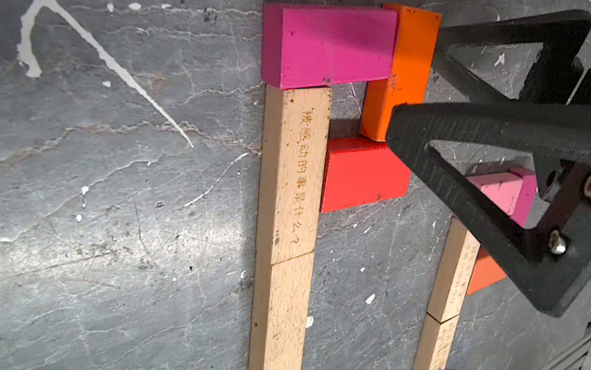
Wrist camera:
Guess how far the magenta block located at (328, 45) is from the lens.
about 16.9 cm
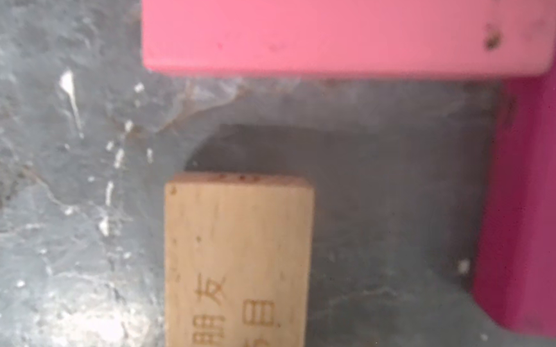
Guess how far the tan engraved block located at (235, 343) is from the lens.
about 7.2 cm
